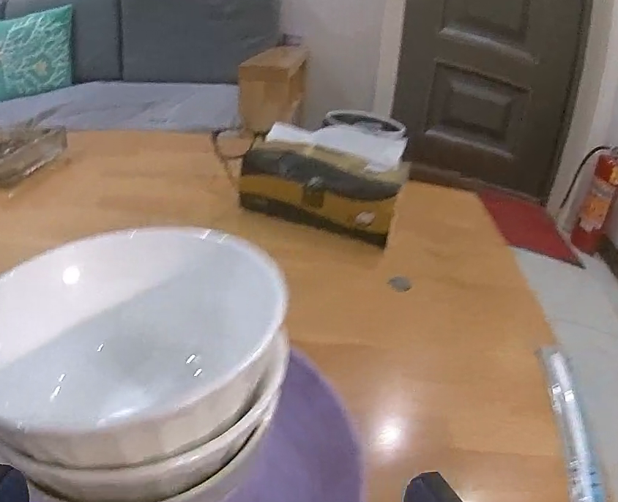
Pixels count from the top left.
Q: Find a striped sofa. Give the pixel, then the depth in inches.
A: no striped sofa in this image
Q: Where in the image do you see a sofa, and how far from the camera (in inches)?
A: x=103, y=58, 61.8 inches
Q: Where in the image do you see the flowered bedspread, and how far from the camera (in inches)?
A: not found
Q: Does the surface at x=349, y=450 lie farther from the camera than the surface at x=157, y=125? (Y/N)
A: N
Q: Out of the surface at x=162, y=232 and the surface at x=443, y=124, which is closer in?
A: the surface at x=162, y=232
